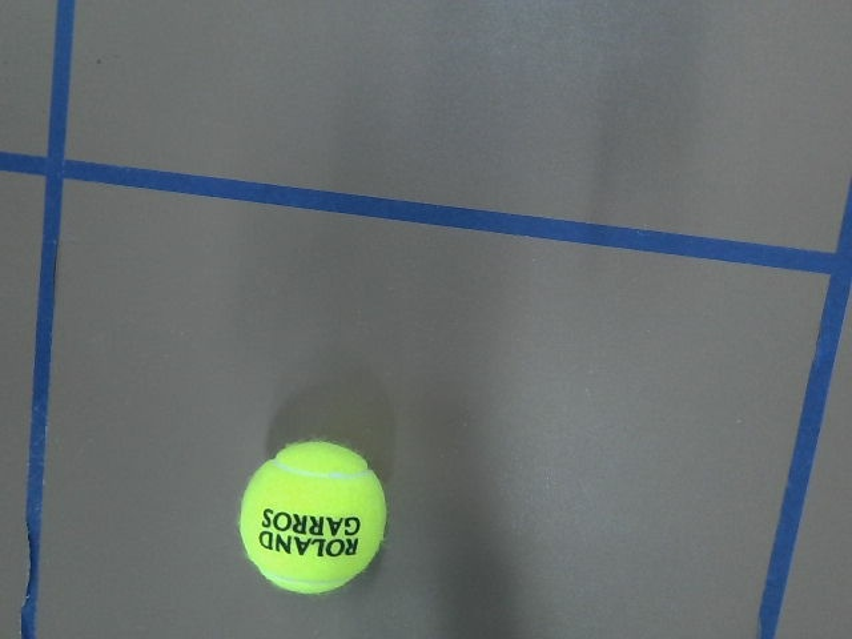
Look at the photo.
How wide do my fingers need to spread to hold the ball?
6.6 cm
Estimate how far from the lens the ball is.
26.9 cm
